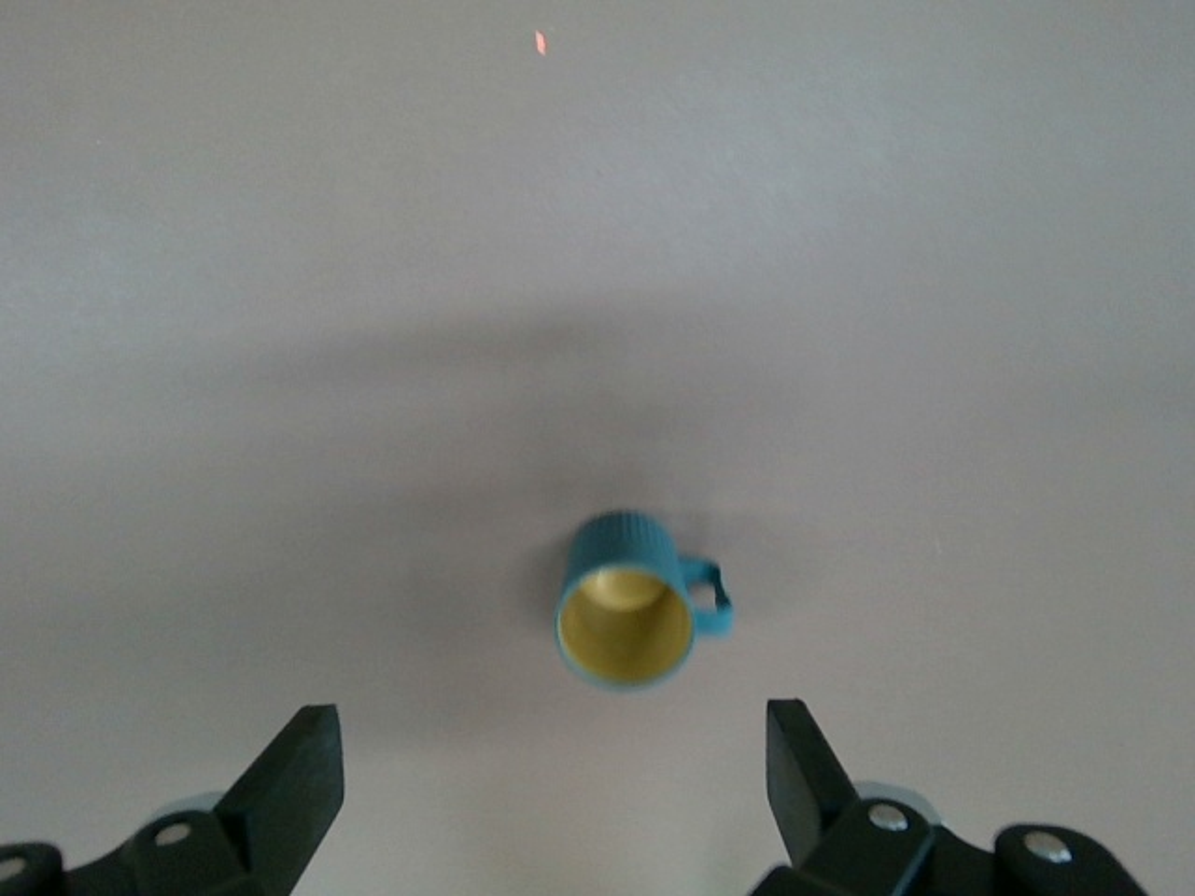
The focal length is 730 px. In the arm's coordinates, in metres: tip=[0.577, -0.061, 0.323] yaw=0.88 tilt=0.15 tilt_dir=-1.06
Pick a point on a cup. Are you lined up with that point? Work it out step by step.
Cup: at (628, 616)
Where the gripper would land: (607, 415)
Error right in the image ≈ 0.014 m
Error up in the image ≈ -0.140 m
Image right, in the arm's axes = (cos(yaw), sin(yaw)) = (cos(0.88), sin(0.88)) = (0.637, 0.771)
Image up, in the arm's axes = (-sin(yaw), cos(yaw)) = (-0.771, 0.637)
Move = error right × image right + error up × image up = 0.014 × (0.637, 0.771) + (-0.140) × (-0.771, 0.637) = (0.117, -0.078) m
New position = tip + move = (0.577, -0.061) + (0.117, -0.078) = (0.694, -0.139) m
Distance to move = √(0.117² + (-0.078)²) = 0.141 m
Lined up (within 0.02 m)? 0.141 ≥ 0.02, so no
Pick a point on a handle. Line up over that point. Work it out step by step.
Handle: at (716, 624)
Where the gripper would land: (607, 415)
Error right in the image ≈ 0.073 m
Error up in the image ≈ -0.133 m
Image right, in the arm's axes = (cos(yaw), sin(yaw)) = (cos(0.88), sin(0.88)) = (0.637, 0.771)
Image up, in the arm's axes = (-sin(yaw), cos(yaw)) = (-0.771, 0.637)
Move = error right × image right + error up × image up = 0.073 × (0.637, 0.771) + (-0.133) × (-0.771, 0.637) = (0.149, -0.028) m
New position = tip + move = (0.577, -0.061) + (0.149, -0.028) = (0.726, -0.089) m
Distance to move = √(0.149² + (-0.028)²) = 0.152 m
Already lined up (within 0.02 m)? 0.152 ≥ 0.02, so no
